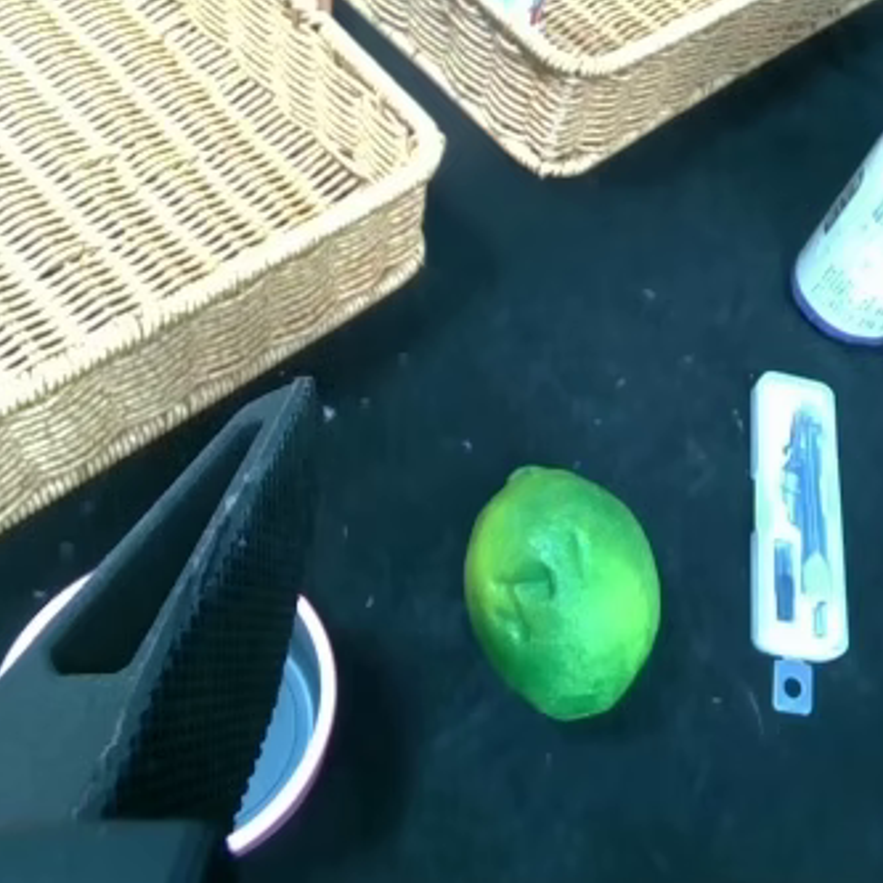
Q1. Could you tell me whether the green fruit located at [563, 574] would fit into a gap 5 inches wide? (yes/no)
A1. Yes

Q2. How far does the camera sit from the green fruit located at [563, 574], in inches?
A2. 10.6 inches

